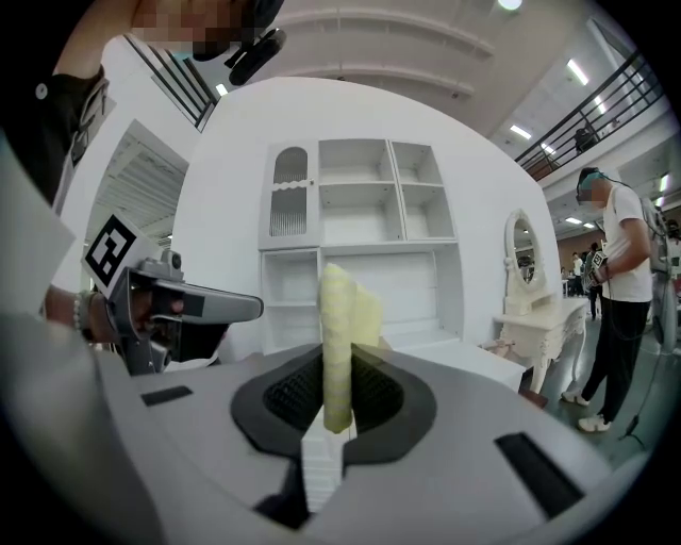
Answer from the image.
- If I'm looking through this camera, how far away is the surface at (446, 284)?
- 843 millimetres
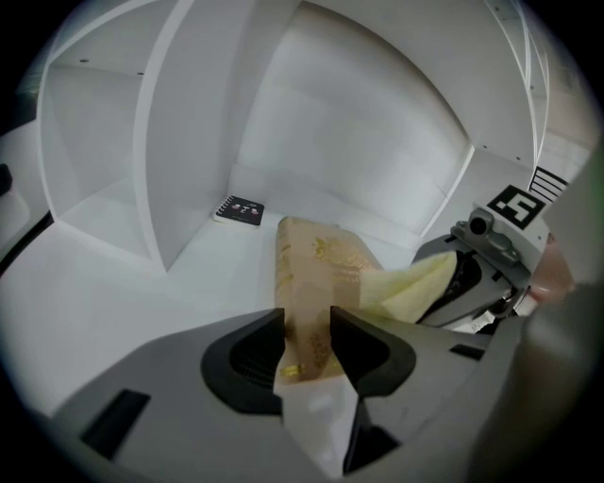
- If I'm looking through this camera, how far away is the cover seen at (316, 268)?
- 160 millimetres
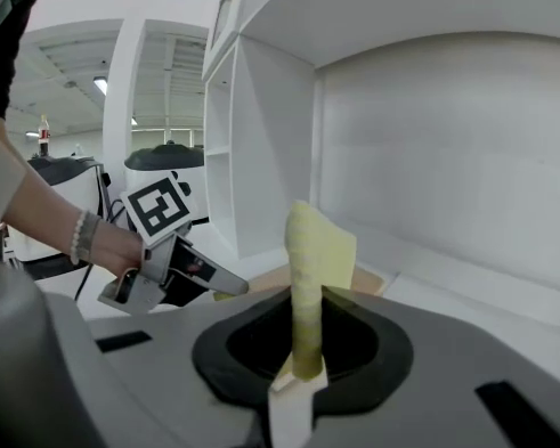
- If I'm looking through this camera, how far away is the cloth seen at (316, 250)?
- 98 millimetres
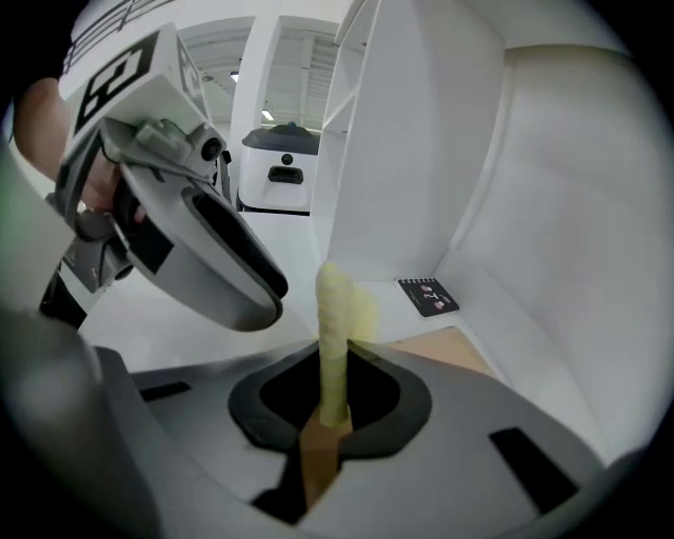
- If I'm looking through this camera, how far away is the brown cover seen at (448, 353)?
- 121 millimetres
